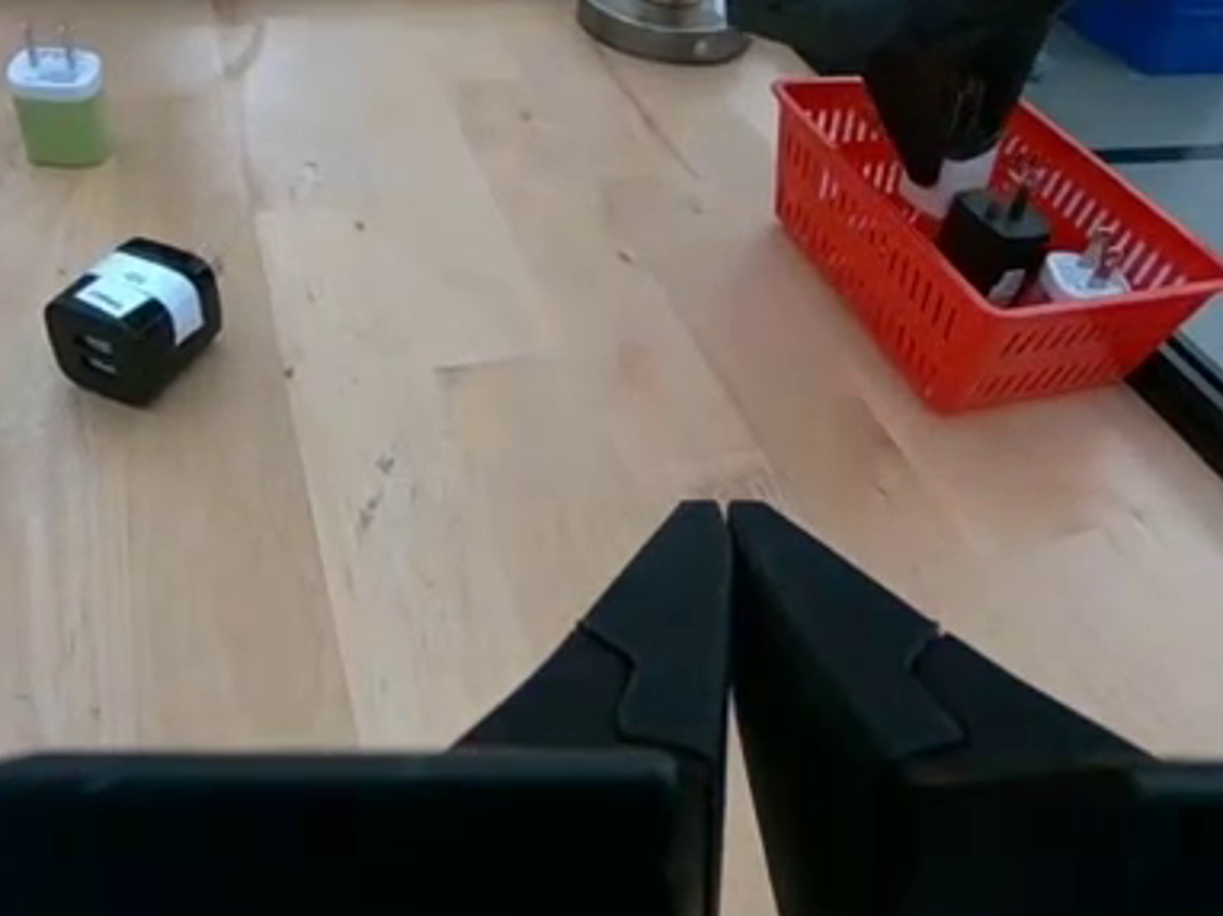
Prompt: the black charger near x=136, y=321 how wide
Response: 5.0 centimeters

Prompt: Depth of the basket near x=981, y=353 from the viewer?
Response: 33.2 centimeters

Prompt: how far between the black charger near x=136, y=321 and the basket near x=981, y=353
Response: 25.6 centimeters

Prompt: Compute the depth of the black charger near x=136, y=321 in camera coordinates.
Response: 29.0 centimeters

